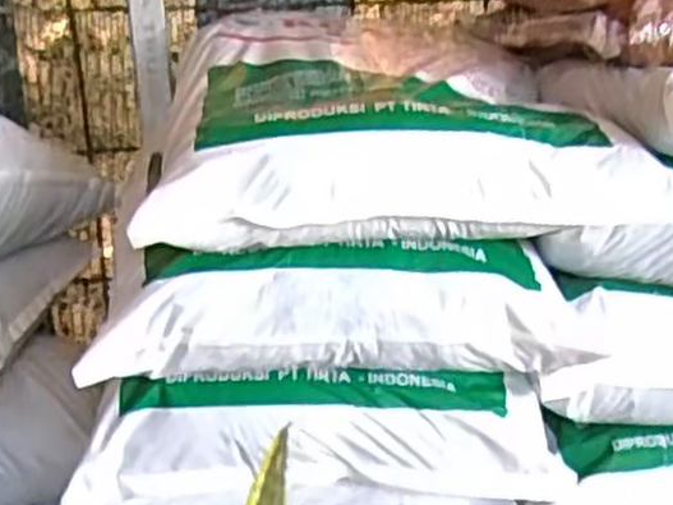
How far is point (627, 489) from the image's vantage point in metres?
0.691

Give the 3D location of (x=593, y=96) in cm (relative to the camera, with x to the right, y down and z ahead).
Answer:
(20.6, -12.5, 72.9)

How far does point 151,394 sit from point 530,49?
453 mm

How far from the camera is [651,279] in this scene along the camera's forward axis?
2.276 ft

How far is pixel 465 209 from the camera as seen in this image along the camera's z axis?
0.610 meters

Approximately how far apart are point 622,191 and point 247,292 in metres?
0.261

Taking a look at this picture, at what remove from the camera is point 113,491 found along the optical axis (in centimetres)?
66.8

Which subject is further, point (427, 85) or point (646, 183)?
point (427, 85)

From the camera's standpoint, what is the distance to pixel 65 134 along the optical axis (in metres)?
0.990

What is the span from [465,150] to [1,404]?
1.538ft

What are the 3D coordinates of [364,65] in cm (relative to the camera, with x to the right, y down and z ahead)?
(2.2, -14.6, 72.1)

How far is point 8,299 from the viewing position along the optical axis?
0.835 m

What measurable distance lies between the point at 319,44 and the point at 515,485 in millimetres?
392

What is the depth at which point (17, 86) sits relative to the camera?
975mm

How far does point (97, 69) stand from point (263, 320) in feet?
1.566

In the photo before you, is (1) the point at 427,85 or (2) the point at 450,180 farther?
(1) the point at 427,85

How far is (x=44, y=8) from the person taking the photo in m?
0.955

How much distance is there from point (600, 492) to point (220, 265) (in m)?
0.334

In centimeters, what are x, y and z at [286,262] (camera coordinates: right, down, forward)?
(-3.4, 0.7, 62.9)

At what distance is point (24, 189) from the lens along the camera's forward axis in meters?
0.805

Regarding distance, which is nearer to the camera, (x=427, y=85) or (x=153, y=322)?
(x=153, y=322)
